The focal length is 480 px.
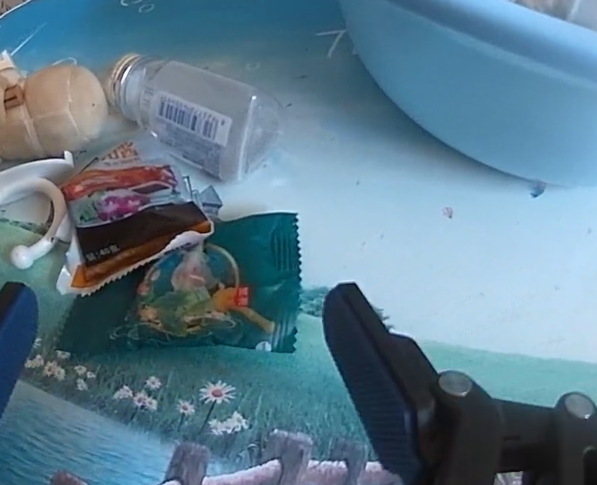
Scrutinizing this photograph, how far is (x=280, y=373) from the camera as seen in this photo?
0.152 metres

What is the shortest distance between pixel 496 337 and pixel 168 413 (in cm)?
11.3

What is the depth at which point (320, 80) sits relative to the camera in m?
0.223

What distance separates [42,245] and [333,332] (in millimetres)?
128

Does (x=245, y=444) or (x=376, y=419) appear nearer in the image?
(x=376, y=419)

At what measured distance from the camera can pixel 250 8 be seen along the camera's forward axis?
0.264m

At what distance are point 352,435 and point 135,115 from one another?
15.7cm

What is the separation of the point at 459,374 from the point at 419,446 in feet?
0.058

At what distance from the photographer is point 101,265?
0.527ft

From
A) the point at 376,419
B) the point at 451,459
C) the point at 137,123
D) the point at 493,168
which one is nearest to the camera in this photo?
the point at 451,459

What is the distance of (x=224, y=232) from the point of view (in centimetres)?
16.7

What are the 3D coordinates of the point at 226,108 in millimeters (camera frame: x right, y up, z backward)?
(-26, 49, -169)

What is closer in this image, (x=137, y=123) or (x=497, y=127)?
(x=497, y=127)

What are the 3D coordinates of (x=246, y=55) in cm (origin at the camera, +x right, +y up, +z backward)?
(-2.5, 10.0, -23.9)

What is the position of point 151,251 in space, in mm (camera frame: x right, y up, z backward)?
(-49, -4, -154)

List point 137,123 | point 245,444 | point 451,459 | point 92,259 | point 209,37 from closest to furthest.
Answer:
point 451,459, point 245,444, point 92,259, point 137,123, point 209,37

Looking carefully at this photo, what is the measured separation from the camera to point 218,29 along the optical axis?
255 mm

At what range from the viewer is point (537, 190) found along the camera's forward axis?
0.182m

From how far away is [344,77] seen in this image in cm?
22.4

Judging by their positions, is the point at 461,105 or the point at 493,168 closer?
the point at 461,105

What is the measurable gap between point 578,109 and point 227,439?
0.147 metres

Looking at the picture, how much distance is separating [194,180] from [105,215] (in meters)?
0.052

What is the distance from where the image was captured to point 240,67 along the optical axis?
0.767 feet
